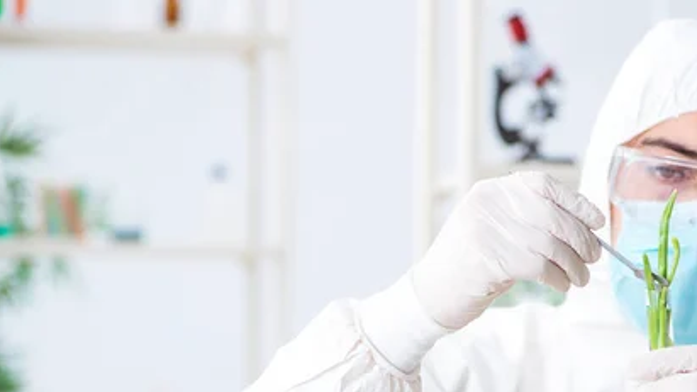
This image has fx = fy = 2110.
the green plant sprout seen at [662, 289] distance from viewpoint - 146cm
